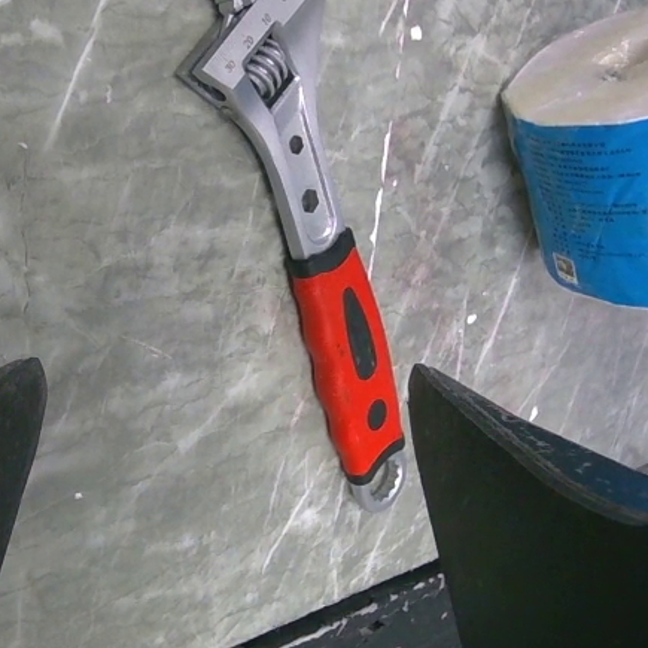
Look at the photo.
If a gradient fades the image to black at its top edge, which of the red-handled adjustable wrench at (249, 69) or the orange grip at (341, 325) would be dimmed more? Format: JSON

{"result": "the red-handled adjustable wrench"}

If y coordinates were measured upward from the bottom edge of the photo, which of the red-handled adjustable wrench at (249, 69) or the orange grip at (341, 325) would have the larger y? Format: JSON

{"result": "the red-handled adjustable wrench"}

